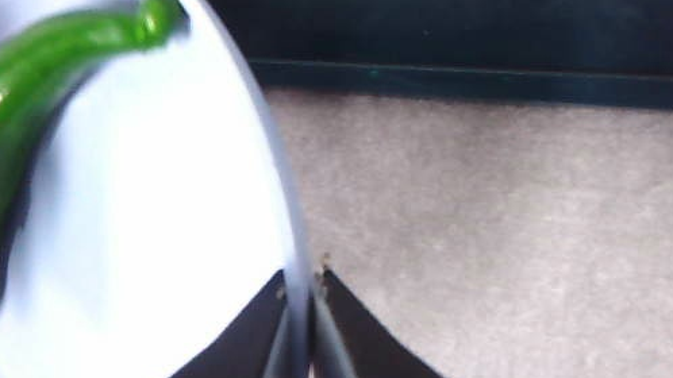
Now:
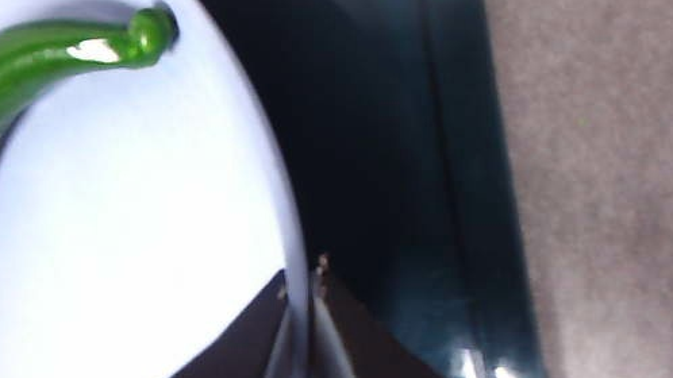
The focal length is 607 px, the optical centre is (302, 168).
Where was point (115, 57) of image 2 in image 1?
moved
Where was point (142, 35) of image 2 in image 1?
moved
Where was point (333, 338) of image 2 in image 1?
on the gripper
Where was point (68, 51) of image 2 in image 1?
moved
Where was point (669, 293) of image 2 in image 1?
out of view
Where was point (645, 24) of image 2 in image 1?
out of view
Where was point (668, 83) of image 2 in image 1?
out of view
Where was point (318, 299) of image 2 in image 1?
on the gripper
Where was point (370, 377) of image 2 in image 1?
on the gripper
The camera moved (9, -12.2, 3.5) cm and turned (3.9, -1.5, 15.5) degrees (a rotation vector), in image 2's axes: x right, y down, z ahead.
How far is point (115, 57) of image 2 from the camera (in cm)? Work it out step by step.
Match in image 1: it moved, so can't triangulate
Estimated depth ≈ 14.9 cm
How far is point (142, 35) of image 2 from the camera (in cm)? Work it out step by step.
Match in image 1: it moved, so can't triangulate
Estimated depth ≈ 14.4 cm
